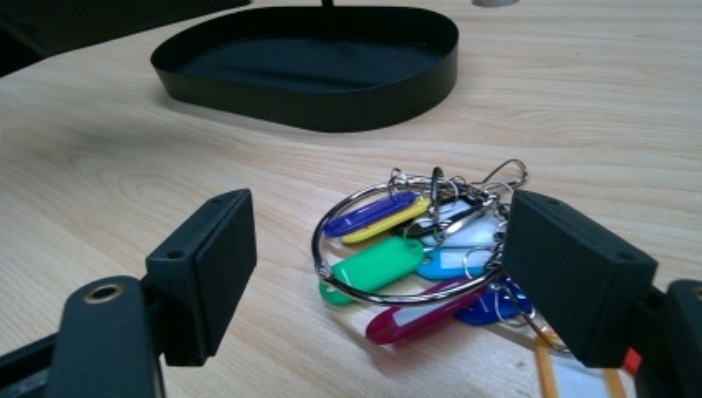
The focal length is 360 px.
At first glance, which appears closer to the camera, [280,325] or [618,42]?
[280,325]

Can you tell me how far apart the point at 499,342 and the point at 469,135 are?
131 mm

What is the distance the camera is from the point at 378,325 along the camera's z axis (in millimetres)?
132

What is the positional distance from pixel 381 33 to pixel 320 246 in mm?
250

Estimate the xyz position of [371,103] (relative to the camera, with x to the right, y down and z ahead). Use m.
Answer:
(0.014, -0.060, 0.228)

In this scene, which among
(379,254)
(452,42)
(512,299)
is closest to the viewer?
(512,299)

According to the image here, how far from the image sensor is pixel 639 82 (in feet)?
0.77

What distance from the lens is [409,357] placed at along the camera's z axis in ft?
0.43

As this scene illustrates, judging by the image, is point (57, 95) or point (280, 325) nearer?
point (280, 325)

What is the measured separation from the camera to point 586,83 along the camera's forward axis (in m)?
0.24

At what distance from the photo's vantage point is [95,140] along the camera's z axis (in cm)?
29.3

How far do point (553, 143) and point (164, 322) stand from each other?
0.21 m

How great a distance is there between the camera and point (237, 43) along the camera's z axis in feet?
1.34

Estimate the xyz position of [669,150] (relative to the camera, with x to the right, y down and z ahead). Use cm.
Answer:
(16.6, -2.5, 18.6)

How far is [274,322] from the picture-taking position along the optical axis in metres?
0.15

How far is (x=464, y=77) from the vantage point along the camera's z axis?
10.83 inches

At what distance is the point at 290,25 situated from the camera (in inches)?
15.38

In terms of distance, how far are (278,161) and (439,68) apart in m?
0.12

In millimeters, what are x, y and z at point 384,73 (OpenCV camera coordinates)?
(29, -103, 296)

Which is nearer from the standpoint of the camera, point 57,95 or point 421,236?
point 421,236

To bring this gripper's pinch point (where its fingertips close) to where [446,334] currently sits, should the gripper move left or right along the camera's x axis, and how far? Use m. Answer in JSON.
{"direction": "right", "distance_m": 0.027}

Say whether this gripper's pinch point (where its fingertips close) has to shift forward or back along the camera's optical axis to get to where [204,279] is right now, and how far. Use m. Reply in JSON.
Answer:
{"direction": "back", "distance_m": 0.044}

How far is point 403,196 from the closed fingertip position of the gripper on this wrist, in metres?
0.07

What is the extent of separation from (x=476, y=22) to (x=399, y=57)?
0.328 ft

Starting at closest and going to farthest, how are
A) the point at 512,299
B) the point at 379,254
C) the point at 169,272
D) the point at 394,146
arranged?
1. the point at 169,272
2. the point at 512,299
3. the point at 379,254
4. the point at 394,146

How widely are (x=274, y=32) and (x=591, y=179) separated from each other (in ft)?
1.16

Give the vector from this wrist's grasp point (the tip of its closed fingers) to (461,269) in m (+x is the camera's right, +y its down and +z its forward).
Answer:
(0.035, 0.022, 0.031)
